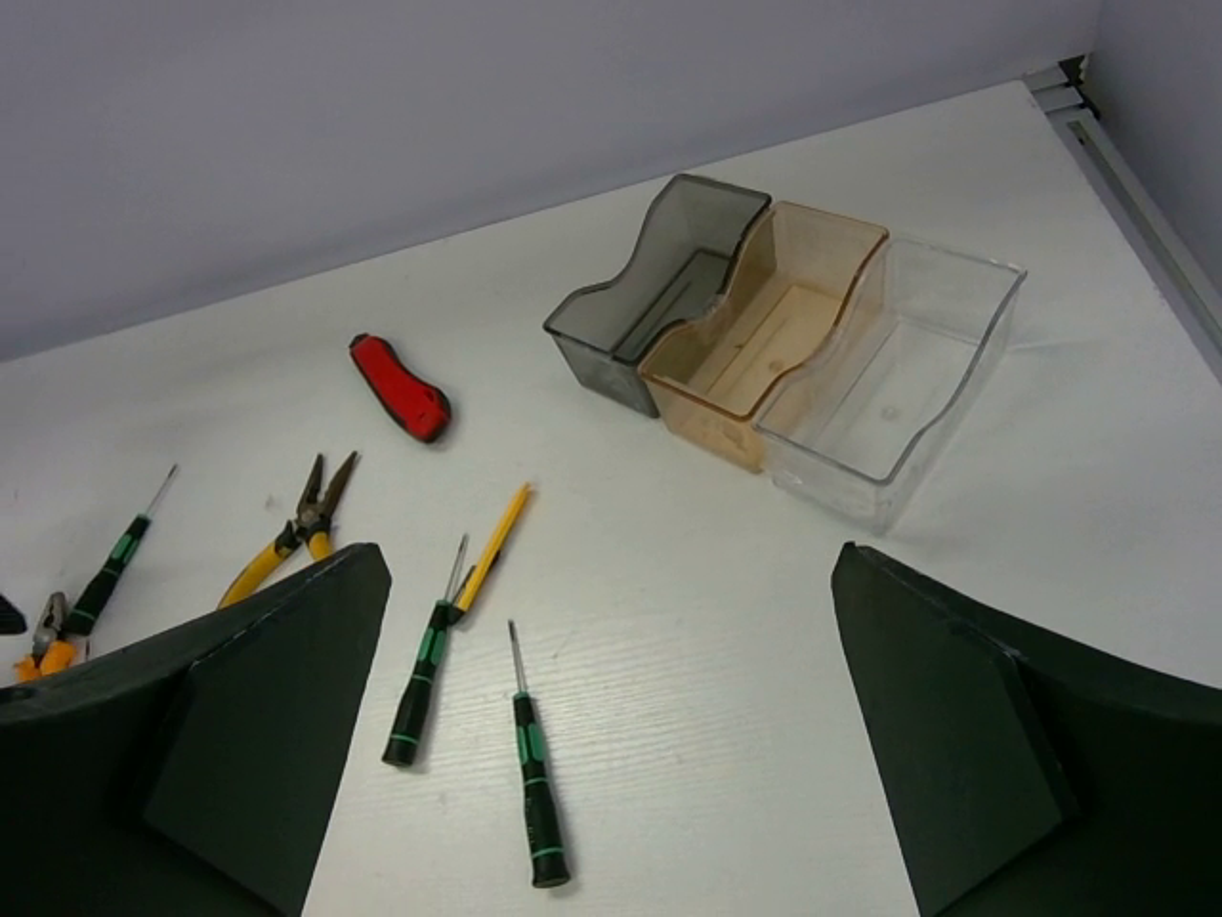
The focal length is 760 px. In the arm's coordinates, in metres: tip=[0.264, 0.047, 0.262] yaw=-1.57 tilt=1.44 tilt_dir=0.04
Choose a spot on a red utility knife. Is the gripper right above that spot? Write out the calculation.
Red utility knife: at (398, 388)
Going straight down, the gripper lands at: (767, 790)
Gap right in the picture: about -0.240 m
Gap up in the picture: about 0.284 m
Picture right, in the arm's axes = (cos(yaw), sin(yaw)) = (cos(-1.57), sin(-1.57)) = (0.001, -1.000)
Picture up, in the arm's axes = (-sin(yaw), cos(yaw)) = (1.000, 0.001)
Move = gap right * picture right + gap up * picture up = -0.240 * (0.001, -1.000) + 0.284 * (1.000, 0.001) = (0.284, 0.240) m
Goal = tip + move = (0.264, 0.047) + (0.284, 0.240) = (0.548, 0.287) m
Distance to move = sqrt(0.284^2 + 0.240^2) = 0.372 m
Lined up (within 0.02 m)? 0.372 >= 0.02, so no
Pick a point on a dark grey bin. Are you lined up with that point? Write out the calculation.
Dark grey bin: at (659, 291)
Going straight down, the gripper lands at: (767, 790)
Gap right in the picture: about -0.043 m
Gap up in the picture: about 0.348 m
Picture right, in the arm's axes = (cos(yaw), sin(yaw)) = (cos(-1.57), sin(-1.57)) = (0.001, -1.000)
Picture up, in the arm's axes = (-sin(yaw), cos(yaw)) = (1.000, 0.001)
Move = gap right * picture right + gap up * picture up = -0.043 * (0.001, -1.000) + 0.348 * (1.000, 0.001) = (0.348, 0.043) m
Goal = tip + move = (0.264, 0.047) + (0.348, 0.043) = (0.612, 0.090) m
Distance to move = sqrt(0.348^2 + 0.043^2) = 0.351 m
Lined up (within 0.02 m)? 0.351 >= 0.02, so no
